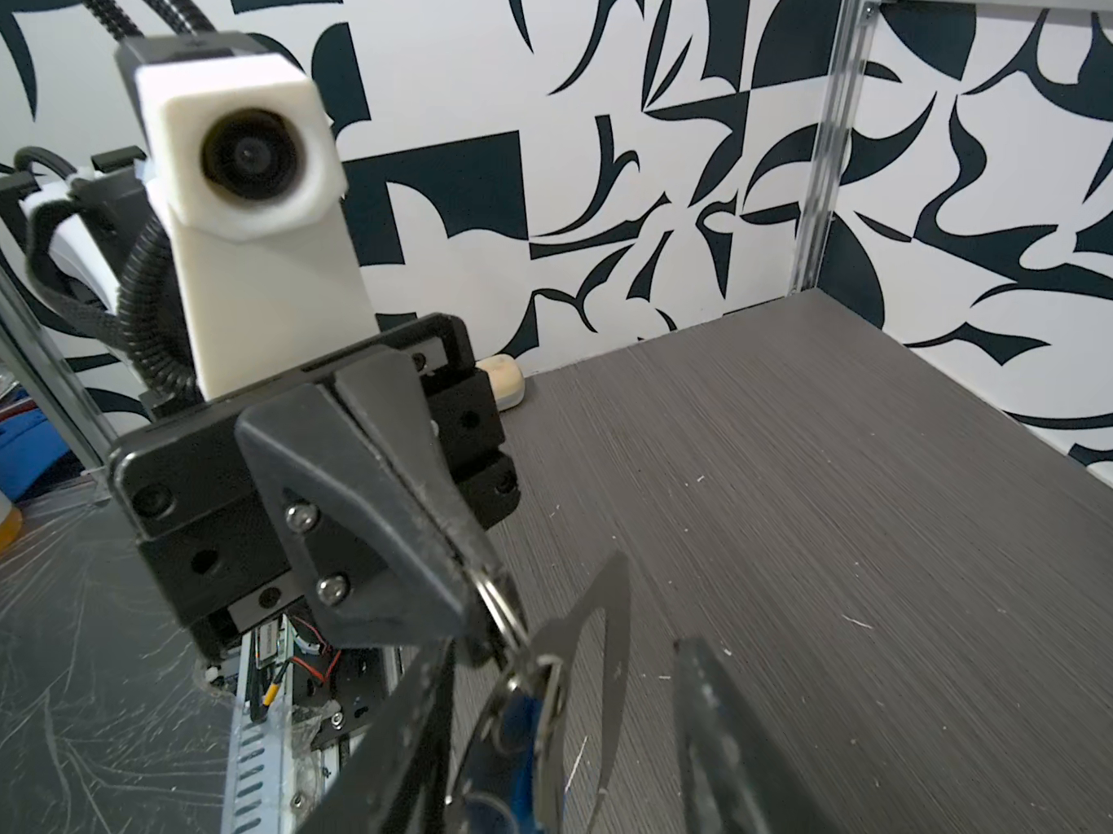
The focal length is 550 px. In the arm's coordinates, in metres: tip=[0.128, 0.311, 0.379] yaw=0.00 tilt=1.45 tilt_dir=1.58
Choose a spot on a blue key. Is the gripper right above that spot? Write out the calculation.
Blue key: at (505, 737)
Spot straight below the gripper: (562, 686)
Offset right in the image ≈ -0.010 m
Offset up in the image ≈ -0.008 m
Image right, in the arm's axes = (cos(yaw), sin(yaw)) = (cos(0.00), sin(0.00)) = (1.000, 0.000)
Image up, in the arm's axes = (-sin(yaw), cos(yaw)) = (0.000, 1.000)
Move = offset right × image right + offset up × image up = -0.010 × (1.000, 0.000) + (-0.008) × (0.000, 1.000) = (-0.010, -0.008) m
Target = tip + move = (0.128, 0.311) + (-0.010, -0.008) = (0.118, 0.303) m
Distance to move = √((-0.010)² + (-0.008)²) = 0.013 m
Lined up (within 0.02 m)? 0.013 < 0.02, so yes
